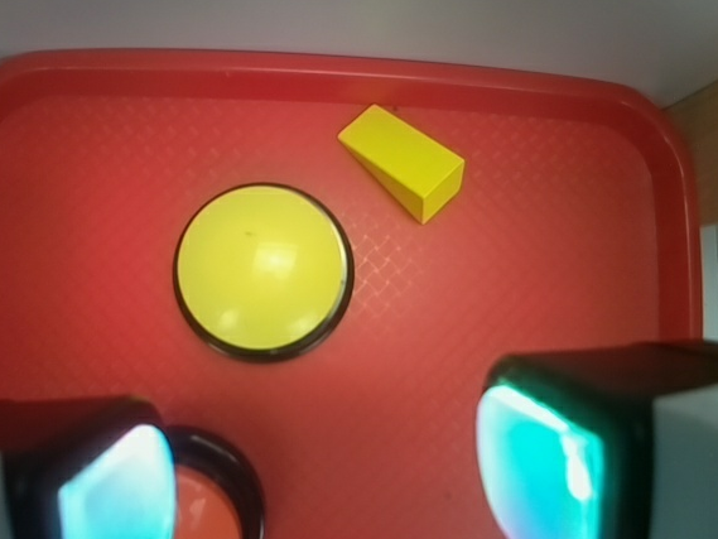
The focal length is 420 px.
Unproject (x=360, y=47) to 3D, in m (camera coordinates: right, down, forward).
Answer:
(0.001, -0.110, 0.204)

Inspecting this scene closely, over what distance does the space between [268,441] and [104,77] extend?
0.668 feet

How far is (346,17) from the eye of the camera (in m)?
0.185

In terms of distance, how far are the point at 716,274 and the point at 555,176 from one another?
0.129 metres

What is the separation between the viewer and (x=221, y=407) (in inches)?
7.92

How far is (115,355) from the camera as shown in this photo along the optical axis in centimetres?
19.6

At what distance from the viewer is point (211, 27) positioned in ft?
0.612

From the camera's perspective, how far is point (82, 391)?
0.192 meters

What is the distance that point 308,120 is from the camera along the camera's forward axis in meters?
0.221

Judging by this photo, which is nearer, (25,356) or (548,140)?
(25,356)

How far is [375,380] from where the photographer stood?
0.700 ft

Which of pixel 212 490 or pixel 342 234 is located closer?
pixel 212 490

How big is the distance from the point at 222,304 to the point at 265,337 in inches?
0.90

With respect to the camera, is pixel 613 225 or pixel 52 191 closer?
pixel 52 191

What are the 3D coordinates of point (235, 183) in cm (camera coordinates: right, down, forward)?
(-6.4, -4.5, 21.3)

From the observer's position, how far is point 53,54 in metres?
0.191

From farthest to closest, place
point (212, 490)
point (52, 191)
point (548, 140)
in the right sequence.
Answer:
point (548, 140) > point (52, 191) > point (212, 490)

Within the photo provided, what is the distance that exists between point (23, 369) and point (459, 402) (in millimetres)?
224

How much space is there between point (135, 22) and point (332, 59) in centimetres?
9.5

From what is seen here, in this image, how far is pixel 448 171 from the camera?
202 millimetres

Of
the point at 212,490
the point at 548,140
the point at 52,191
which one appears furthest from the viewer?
the point at 548,140

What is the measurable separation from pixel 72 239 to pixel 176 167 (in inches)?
2.53

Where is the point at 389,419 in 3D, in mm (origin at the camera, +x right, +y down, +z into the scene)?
(16, 77, 212)
